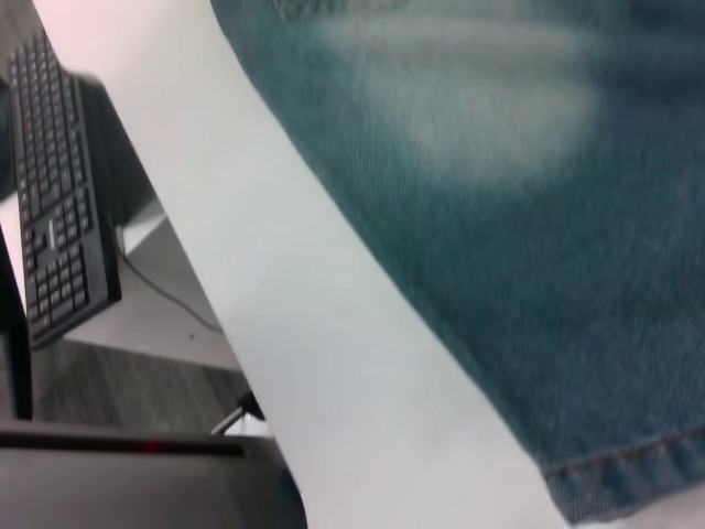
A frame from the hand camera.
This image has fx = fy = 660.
lens-to-spot at pixel (275, 33) distance: 13.7 inches.
lens-to-spot at pixel (588, 162) distance: 9.4 inches.
lens-to-spot at pixel (622, 321) distance: 8.6 inches.
lens-to-spot at pixel (325, 473) distance: 10.7 inches.
lens-to-spot at pixel (42, 428) distance: 19.6 inches.
lens-to-spot at pixel (590, 128) distance: 9.5 inches.
